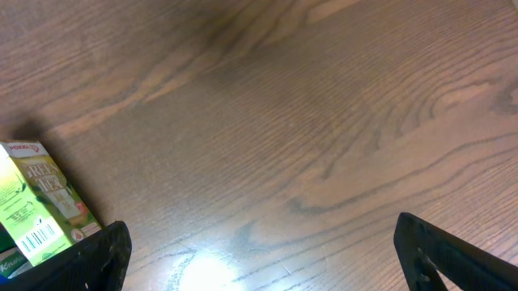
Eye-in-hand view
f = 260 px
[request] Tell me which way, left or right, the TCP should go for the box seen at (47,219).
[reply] Left, as far as I can tell.
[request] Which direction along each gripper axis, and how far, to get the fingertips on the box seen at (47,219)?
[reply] You'd move 19.0 cm to the left, 8.9 cm down and 11.3 cm forward.
